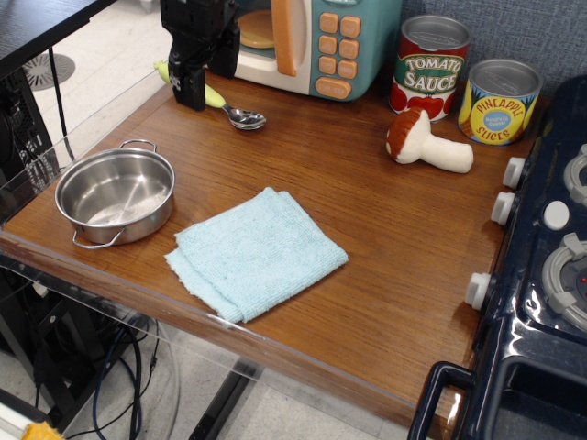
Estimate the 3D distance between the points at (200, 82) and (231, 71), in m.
0.068
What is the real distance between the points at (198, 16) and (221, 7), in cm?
2.2
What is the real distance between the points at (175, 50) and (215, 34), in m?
0.039
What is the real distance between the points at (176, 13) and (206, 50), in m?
0.042
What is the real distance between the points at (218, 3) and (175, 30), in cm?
4.6
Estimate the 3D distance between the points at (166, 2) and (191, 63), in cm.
5.1
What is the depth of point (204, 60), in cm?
48.3
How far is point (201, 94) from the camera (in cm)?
48.5
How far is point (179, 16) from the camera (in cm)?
45.5
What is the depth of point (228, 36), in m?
0.500
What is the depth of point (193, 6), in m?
0.441
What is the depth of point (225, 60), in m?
0.522
